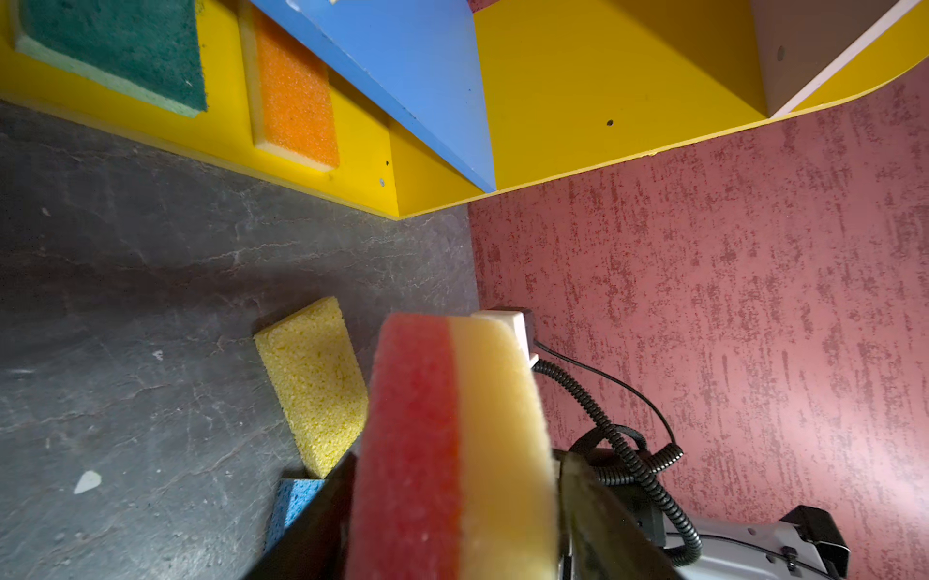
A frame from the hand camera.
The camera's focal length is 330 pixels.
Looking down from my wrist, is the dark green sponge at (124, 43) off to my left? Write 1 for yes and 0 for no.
1

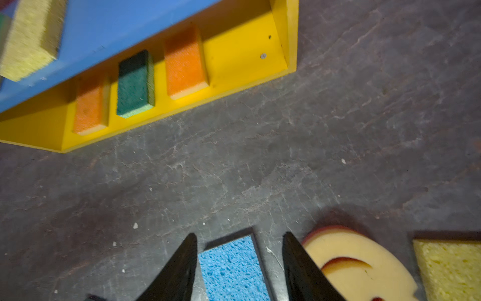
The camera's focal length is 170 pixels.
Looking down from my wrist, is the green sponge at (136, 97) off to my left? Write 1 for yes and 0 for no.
1

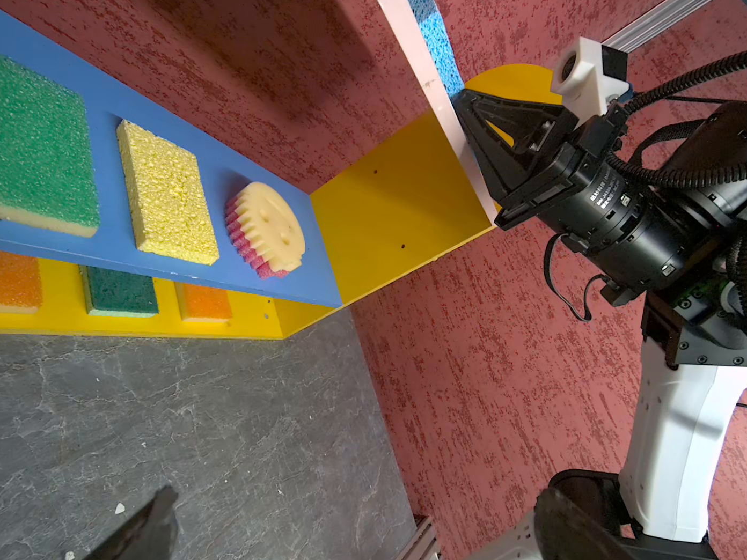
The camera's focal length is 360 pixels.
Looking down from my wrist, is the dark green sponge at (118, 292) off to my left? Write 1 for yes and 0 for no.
1

